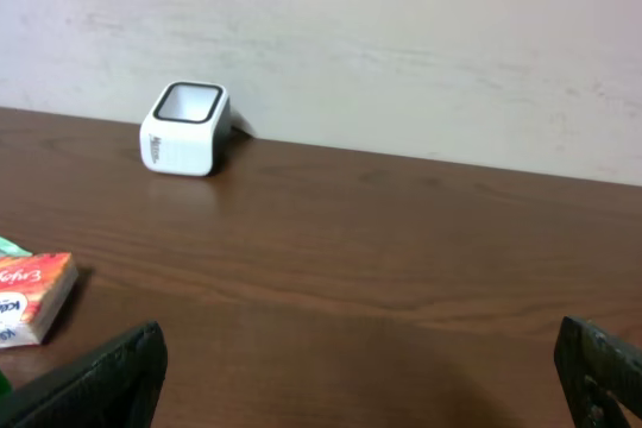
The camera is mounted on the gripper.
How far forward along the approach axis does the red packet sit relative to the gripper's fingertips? 15.0cm.
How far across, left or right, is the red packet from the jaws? Left 23.1cm.
